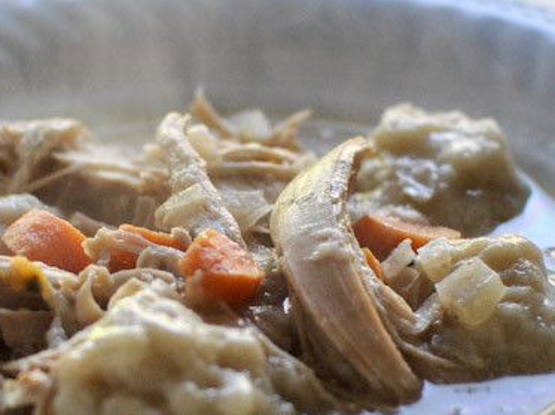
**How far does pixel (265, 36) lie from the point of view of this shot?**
52 centimeters

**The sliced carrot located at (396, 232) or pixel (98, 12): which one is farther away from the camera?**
pixel (98, 12)

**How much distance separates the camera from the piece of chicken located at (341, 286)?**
39 centimeters

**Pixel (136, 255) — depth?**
40 centimeters

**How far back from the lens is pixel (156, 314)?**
36 centimeters

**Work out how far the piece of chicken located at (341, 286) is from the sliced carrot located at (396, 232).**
4 centimeters

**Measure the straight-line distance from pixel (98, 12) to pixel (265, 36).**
4 centimeters

